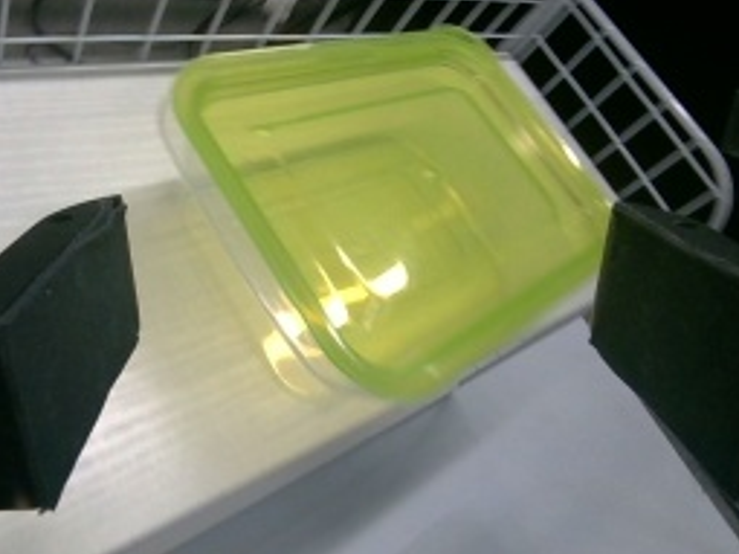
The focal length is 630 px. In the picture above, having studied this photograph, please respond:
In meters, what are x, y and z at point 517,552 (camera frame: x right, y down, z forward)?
(0.102, 0.191, 0.452)

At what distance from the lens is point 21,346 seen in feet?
0.227

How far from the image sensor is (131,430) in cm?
16.4

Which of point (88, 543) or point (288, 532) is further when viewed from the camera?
point (288, 532)

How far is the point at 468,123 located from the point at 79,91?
0.145m

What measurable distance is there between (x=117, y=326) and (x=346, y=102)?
139mm

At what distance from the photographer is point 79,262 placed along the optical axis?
8.2 cm

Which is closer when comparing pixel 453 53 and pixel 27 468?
pixel 27 468

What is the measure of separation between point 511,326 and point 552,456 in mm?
360

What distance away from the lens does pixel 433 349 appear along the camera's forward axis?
6.87 inches

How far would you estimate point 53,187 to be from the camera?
0.651 ft

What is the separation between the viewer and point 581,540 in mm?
486

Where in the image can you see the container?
(392,216)

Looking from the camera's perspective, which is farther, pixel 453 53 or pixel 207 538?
pixel 207 538

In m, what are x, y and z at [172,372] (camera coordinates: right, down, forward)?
(-0.057, 0.027, 0.179)

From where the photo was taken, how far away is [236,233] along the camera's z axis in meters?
0.162

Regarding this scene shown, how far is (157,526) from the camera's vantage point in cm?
15.5

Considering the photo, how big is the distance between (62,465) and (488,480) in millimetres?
427
